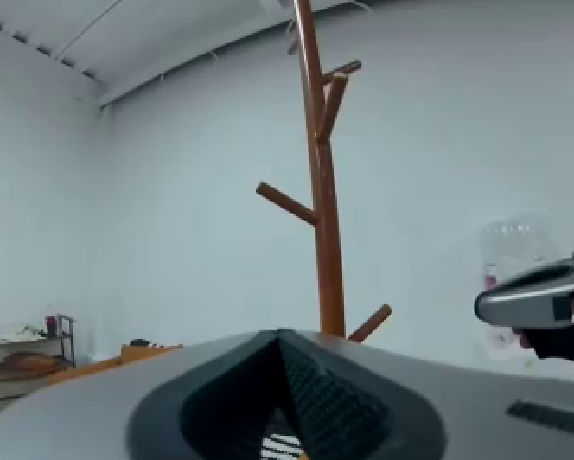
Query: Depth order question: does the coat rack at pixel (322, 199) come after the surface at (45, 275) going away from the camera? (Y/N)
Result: N
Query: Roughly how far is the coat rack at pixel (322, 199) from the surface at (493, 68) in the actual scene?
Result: 1461 millimetres
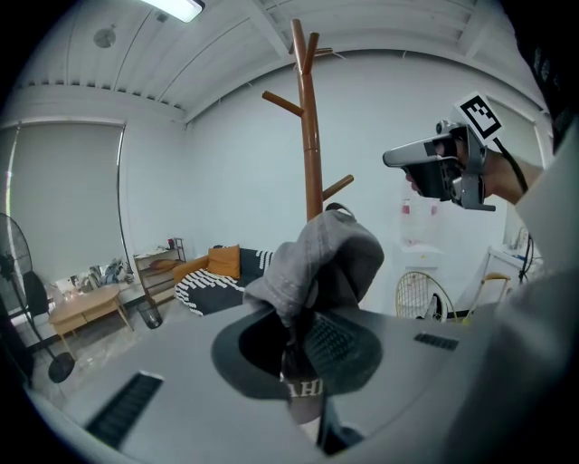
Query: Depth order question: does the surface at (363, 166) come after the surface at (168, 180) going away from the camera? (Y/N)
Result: N
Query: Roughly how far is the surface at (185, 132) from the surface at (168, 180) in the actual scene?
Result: 891 millimetres
